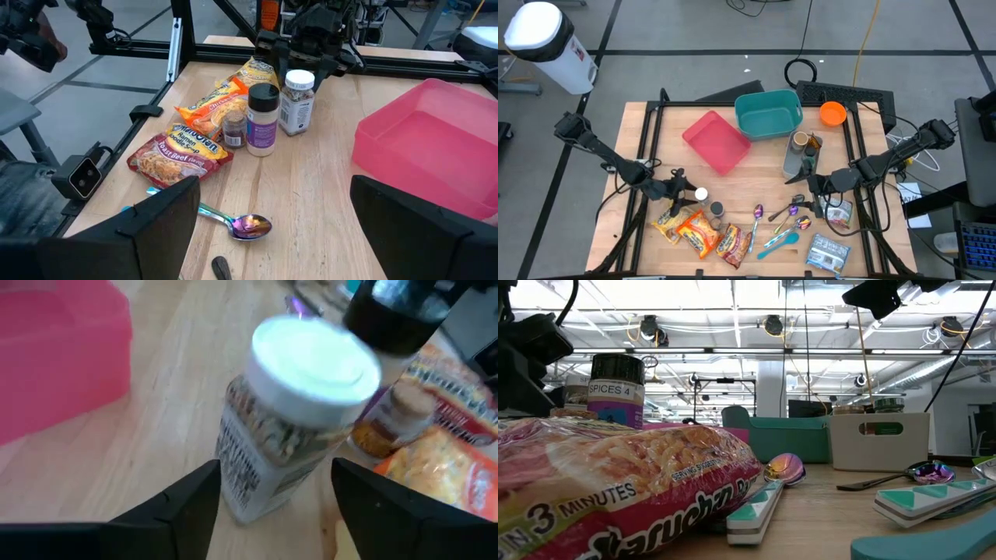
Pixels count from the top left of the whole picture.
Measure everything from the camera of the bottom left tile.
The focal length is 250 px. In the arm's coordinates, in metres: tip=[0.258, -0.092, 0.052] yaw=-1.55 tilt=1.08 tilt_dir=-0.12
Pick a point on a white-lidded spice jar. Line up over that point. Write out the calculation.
White-lidded spice jar: pixel (292, 423)
Spot straight below the gripper: (274, 466)
Offset right in the image: about -0.004 m
Offset up in the image: about -0.002 m
Image right, in the arm's axes = (cos(yaw), sin(yaw)) = (cos(-1.55), sin(-1.55)) = (0.021, -1.000)
Image up, in the arm's axes = (-sin(yaw), cos(yaw)) = (1.000, 0.021)
Move = offset right * image right + offset up * image up = -0.004 * (0.021, -1.000) + (-0.002) * (1.000, 0.021) = (-0.002, 0.004) m
Goal = tip + move = (0.258, -0.092) + (-0.002, 0.004) = (0.256, -0.088) m
Distance to move = sqrt((-0.002)^2 + 0.004^2) = 0.004 m
Lined up already (within 0.02 m)? 0.004 < 0.02, so yes
